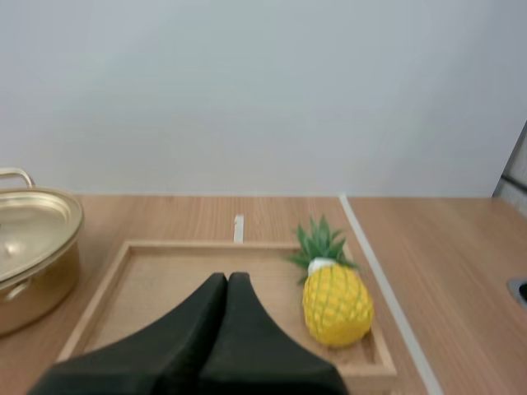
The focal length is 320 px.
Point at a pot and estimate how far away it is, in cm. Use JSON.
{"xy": [41, 218], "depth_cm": 32.4}
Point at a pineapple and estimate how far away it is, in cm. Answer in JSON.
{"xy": [338, 304], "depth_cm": 25.0}
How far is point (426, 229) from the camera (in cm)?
44.8
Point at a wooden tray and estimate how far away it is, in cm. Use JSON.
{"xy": [152, 275], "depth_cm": 34.3}
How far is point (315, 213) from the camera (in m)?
0.475
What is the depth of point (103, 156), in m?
0.471
